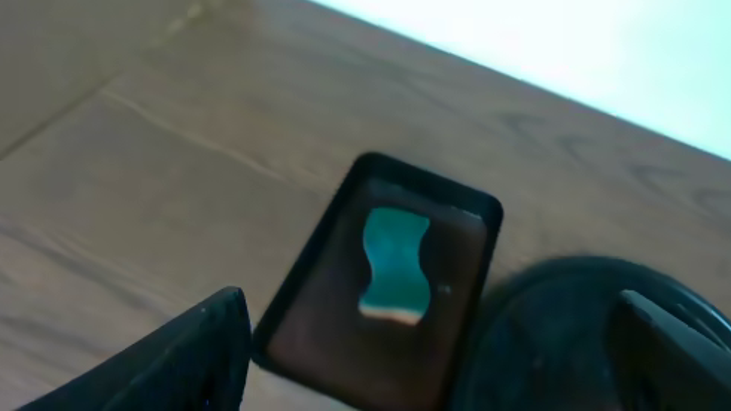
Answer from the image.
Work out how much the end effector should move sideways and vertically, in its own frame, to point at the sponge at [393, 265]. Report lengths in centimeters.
Left 3.7 cm; down 26.4 cm.
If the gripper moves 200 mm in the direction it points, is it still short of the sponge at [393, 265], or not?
Yes.
